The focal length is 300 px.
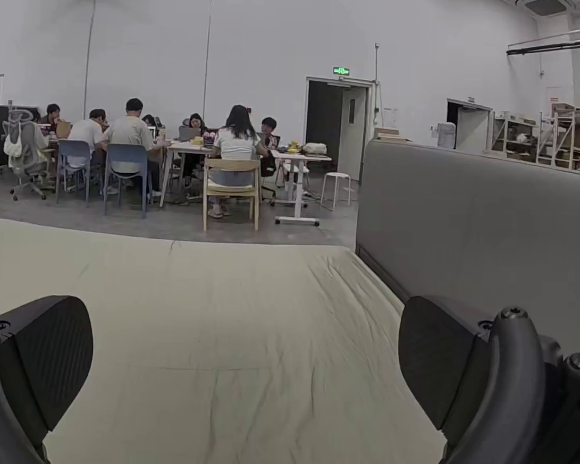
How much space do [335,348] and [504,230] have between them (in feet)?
1.592

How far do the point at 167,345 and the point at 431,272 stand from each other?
738 mm

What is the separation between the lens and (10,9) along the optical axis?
338.2 centimetres

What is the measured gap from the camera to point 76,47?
13.940 ft

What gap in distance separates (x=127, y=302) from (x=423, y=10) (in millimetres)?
8081

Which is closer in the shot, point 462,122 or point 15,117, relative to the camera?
point 15,117

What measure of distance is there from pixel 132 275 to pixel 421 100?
7.190 m

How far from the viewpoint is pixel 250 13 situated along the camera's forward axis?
4.843 m

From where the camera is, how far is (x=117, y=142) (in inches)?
106.14

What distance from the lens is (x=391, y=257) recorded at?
1093 mm

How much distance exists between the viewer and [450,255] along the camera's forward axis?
758mm

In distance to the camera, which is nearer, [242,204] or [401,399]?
[401,399]

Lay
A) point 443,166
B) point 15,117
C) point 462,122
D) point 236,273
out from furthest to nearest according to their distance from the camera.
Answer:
point 462,122, point 15,117, point 236,273, point 443,166

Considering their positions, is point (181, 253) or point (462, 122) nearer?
point (181, 253)

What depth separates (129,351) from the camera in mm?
631

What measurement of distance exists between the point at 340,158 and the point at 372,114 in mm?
1398

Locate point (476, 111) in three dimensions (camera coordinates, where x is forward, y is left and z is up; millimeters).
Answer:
(7136, -5393, 3022)

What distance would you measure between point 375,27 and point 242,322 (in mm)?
6862

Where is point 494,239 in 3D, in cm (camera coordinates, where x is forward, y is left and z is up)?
(59.5, -45.9, -4.2)

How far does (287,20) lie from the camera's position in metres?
5.045

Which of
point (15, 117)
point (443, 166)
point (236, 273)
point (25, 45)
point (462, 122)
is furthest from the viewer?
point (462, 122)

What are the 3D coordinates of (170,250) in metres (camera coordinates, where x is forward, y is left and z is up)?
(1.208, 0.491, -0.089)

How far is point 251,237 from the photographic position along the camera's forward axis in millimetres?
2877
